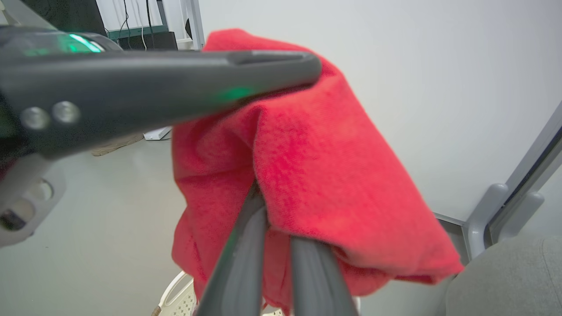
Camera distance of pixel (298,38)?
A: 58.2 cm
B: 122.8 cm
A
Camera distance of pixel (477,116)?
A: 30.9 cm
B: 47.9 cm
B
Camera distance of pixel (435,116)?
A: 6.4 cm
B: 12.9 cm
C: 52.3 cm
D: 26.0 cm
C
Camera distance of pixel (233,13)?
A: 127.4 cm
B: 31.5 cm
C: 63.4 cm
C
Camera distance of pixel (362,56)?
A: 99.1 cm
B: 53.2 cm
B
